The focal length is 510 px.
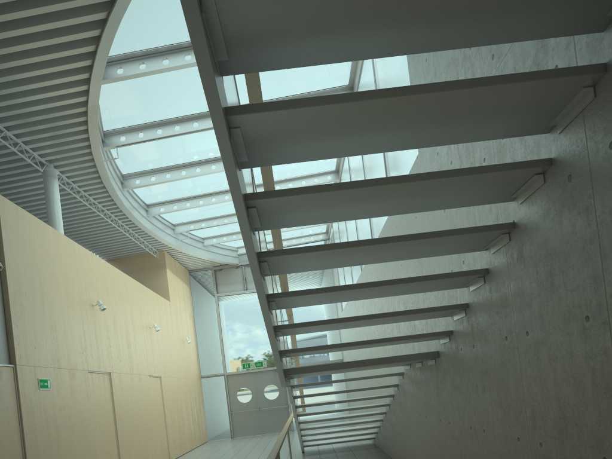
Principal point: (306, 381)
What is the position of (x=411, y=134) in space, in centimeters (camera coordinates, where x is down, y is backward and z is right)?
(-113, -233, 48)

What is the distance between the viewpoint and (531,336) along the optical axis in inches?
115

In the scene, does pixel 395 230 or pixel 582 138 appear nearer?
pixel 582 138

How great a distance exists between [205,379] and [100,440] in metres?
8.58

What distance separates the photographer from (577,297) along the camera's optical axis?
94.3 inches

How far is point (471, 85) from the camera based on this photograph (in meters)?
2.00

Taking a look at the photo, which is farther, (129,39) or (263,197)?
(129,39)

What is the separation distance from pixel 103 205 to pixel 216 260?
5.85 metres

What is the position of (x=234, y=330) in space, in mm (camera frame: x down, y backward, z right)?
(-1694, -16766, -2358)

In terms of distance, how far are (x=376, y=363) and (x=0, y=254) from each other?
4.65 meters

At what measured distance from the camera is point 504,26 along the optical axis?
74.6 inches

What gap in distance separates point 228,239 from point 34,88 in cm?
914

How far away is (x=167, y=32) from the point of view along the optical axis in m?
6.22

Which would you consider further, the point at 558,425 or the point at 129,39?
the point at 129,39

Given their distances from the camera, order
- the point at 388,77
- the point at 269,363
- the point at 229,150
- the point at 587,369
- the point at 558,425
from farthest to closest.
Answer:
the point at 269,363, the point at 388,77, the point at 558,425, the point at 587,369, the point at 229,150

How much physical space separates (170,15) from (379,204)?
503 centimetres

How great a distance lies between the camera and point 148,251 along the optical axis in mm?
12952

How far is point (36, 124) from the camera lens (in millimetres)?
6799

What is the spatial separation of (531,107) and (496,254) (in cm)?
116

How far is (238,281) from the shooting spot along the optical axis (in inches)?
663

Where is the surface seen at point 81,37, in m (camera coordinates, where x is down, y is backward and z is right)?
(-3.63, -5.35, -2.37)

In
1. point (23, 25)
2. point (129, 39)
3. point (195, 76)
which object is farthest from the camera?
point (195, 76)

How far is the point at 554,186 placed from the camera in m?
2.49
